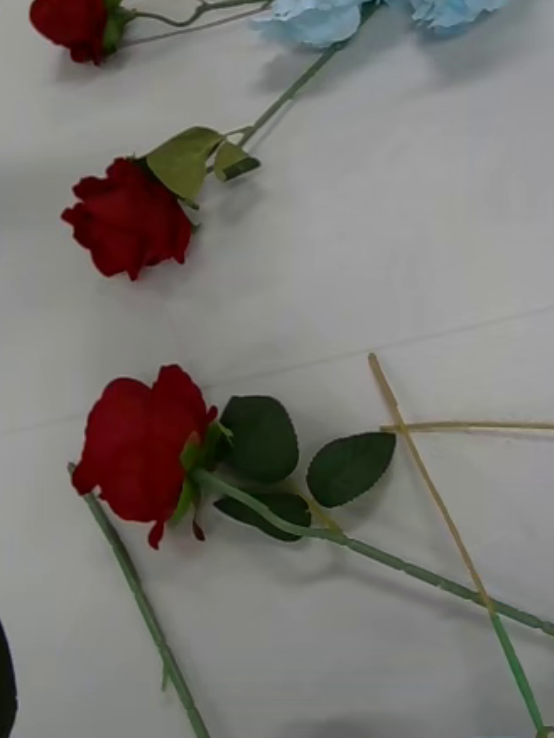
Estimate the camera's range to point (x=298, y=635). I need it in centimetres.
34.9 centimetres

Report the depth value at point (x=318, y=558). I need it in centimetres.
36.1 centimetres

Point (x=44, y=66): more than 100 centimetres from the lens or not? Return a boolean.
False

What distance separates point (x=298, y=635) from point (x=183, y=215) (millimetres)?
263 millimetres

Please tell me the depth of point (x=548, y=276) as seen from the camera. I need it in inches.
15.0 inches

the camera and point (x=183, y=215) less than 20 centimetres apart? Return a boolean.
False

